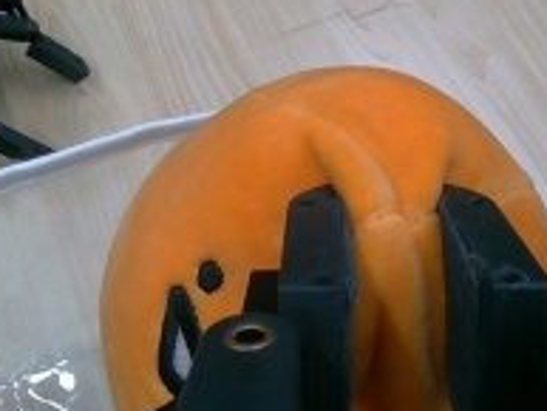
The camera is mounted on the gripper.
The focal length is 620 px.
Who's farther from the camera here, the point at column 270, row 100 or the point at column 440, row 205?
=> the point at column 270, row 100
What's the camera depth reading for the orange plush at column 270, row 162?
=> 4.4 in
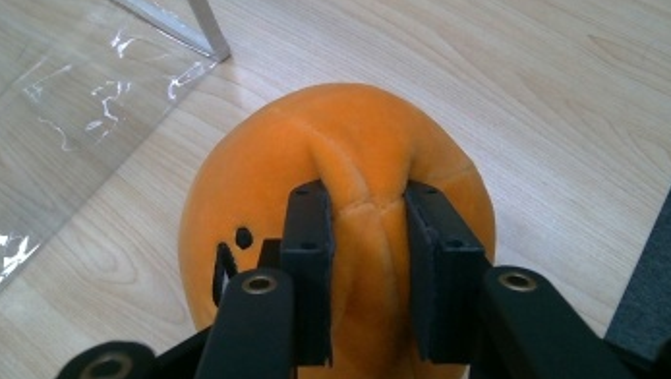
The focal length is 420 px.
Who's farther from the camera here, the orange plush toy at column 343, row 155 or the point at column 126, row 2?
=> the point at column 126, row 2
What's the camera depth reading for the point at column 70, row 275?
=> 9.0 in
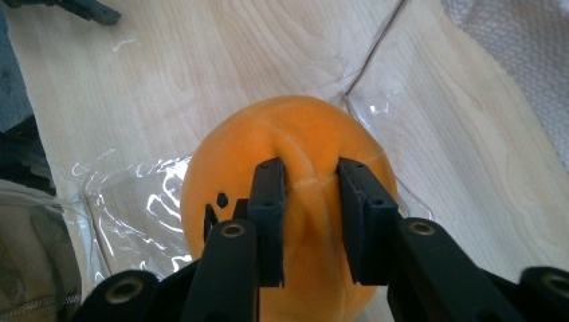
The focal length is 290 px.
Who's farther from the camera here, the orange plush toy at column 295, row 167 or the point at column 256, row 230?
=> the orange plush toy at column 295, row 167
What's the camera depth reading for the point at column 105, row 101?
=> 9.8 in
